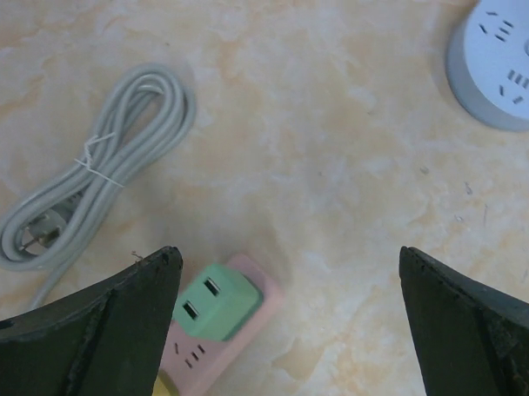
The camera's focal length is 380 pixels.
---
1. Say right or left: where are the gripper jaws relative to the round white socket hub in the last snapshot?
left
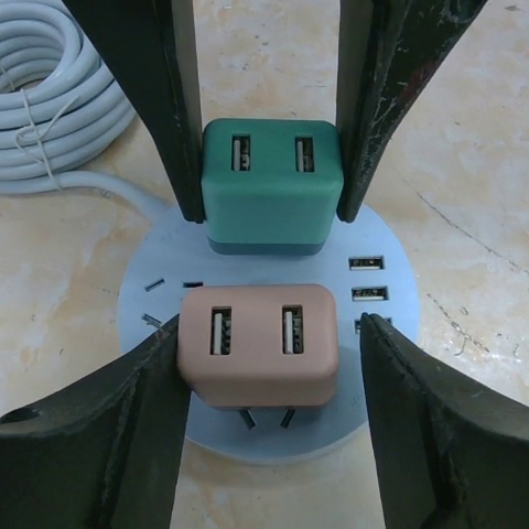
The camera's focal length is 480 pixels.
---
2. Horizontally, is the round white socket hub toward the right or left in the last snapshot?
left
